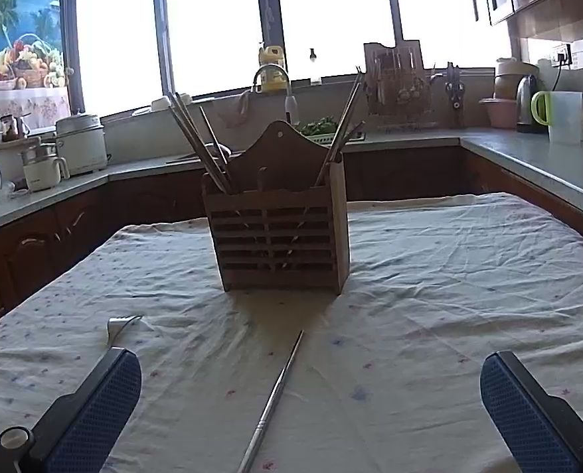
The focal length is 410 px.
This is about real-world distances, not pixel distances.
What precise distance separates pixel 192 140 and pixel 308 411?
31.3cm

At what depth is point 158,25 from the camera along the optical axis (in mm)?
2103

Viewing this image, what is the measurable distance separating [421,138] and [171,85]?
1.542 metres

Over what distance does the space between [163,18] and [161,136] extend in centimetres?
74.1

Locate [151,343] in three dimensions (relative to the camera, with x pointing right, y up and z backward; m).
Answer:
(-0.136, -0.103, -0.372)

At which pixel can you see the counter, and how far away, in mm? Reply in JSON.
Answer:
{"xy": [560, 178], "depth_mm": 584}

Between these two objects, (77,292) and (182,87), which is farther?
(182,87)

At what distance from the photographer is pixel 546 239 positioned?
1.545 feet

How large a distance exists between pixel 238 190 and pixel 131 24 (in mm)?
2255

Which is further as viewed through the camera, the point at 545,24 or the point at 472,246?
the point at 545,24

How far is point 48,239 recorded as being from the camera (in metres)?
1.264

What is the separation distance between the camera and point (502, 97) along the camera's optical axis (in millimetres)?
1513

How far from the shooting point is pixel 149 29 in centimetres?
212.6

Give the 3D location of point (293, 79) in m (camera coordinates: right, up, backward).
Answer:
(0.004, 0.830, -2.054)

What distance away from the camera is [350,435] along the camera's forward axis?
235mm

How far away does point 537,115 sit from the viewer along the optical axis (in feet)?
3.310

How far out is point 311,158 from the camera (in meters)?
0.459

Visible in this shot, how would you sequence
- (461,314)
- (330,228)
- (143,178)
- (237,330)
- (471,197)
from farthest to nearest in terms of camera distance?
(143,178) > (471,197) > (330,228) > (237,330) > (461,314)
